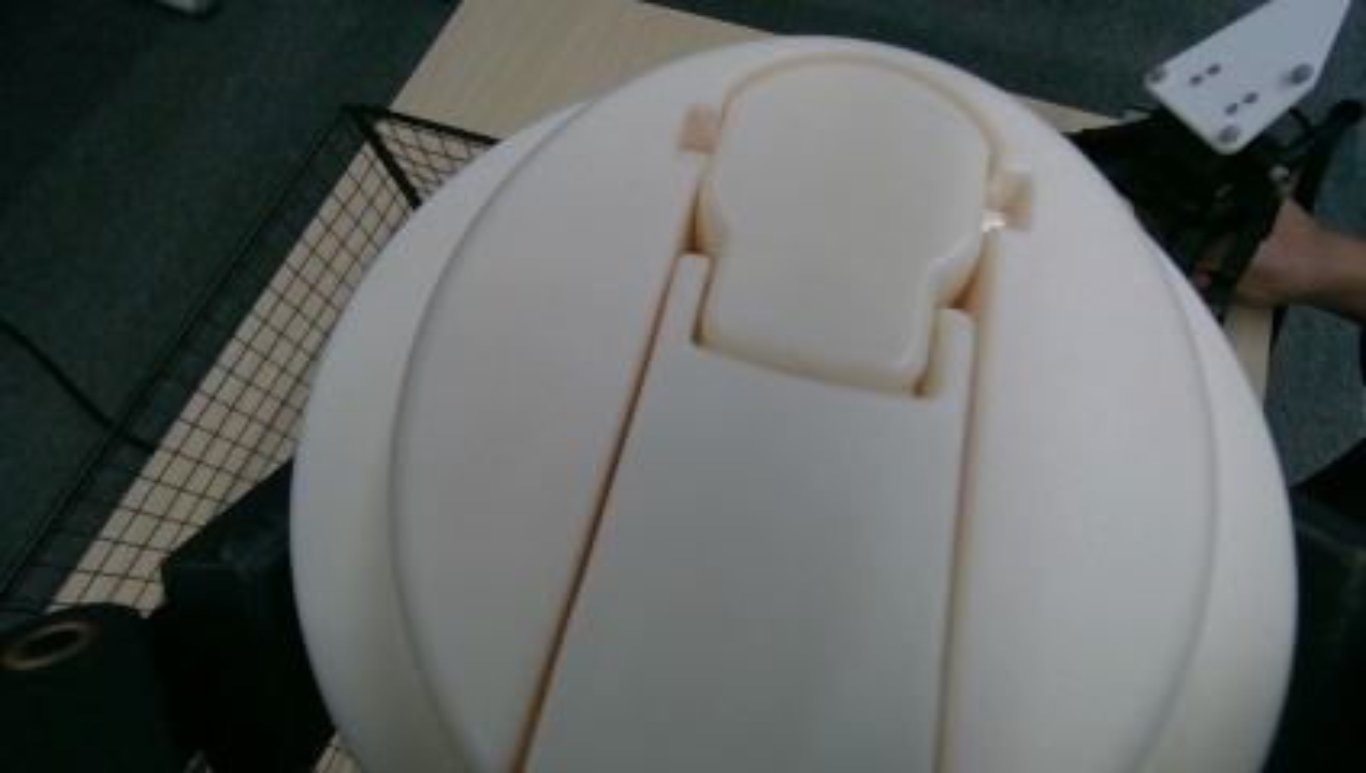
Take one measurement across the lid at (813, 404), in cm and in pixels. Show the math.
True size ≈ 9.9 cm
Edges: (310, 404), (1258, 404)
Size in pixels = 1258 - 310 = 948 px
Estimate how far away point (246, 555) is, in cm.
6.6
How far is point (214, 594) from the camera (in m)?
0.066
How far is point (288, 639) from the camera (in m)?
0.069
